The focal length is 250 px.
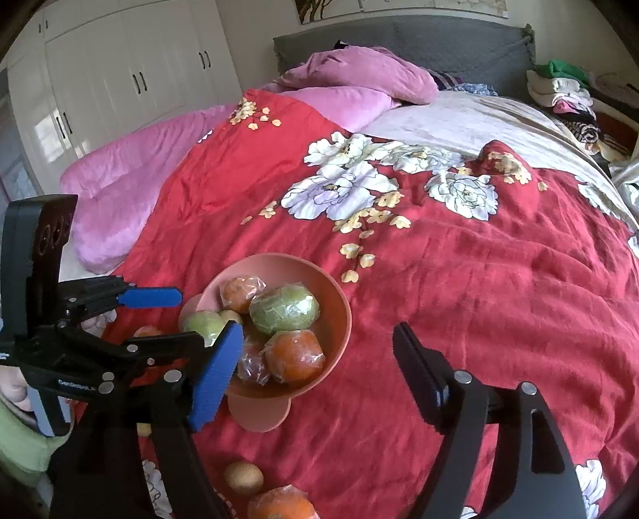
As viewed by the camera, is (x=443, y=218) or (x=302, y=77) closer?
(x=443, y=218)

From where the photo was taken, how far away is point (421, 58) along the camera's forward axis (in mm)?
1230

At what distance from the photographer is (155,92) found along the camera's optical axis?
1.531 meters

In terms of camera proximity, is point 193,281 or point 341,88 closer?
point 193,281

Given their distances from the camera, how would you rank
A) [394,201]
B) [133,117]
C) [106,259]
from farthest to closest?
1. [133,117]
2. [106,259]
3. [394,201]

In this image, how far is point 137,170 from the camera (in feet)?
1.248

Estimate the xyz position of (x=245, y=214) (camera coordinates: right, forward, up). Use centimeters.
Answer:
(-10.5, 34.1, 6.4)

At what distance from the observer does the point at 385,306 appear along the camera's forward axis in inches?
7.85

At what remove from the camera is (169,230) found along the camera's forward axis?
14.55 inches

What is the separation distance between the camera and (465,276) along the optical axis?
0.633 feet

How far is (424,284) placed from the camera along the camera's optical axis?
199 mm

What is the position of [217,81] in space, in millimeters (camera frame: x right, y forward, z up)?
(-1058, 1990, 1868)

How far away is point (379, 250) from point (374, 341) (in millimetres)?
93

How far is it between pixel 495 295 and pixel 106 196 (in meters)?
0.615

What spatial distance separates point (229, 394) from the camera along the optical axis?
6.10 inches

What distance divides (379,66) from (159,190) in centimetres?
79.5

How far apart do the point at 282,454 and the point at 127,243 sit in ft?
1.399

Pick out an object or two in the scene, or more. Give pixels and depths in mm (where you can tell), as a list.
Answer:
- grey headboard (402,45)
- pink footed bowl (337,303): 193 mm
- small brown fruit (243,478)
- red bedspread (484,279): 186 mm
